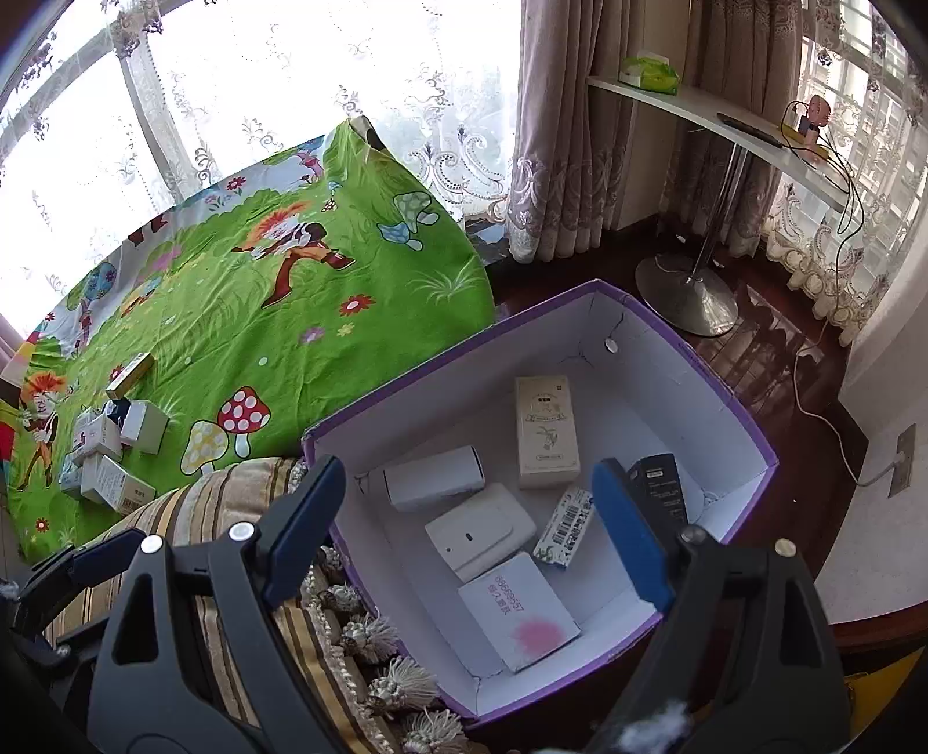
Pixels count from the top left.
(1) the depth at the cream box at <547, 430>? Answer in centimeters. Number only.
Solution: 30.6
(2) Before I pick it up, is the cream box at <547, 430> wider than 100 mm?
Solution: No
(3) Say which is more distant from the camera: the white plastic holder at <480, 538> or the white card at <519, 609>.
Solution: white plastic holder
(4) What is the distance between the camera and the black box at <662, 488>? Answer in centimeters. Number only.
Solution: 27.4
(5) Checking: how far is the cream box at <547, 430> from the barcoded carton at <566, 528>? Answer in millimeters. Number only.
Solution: 90
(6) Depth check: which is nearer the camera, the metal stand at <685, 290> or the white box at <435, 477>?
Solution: white box
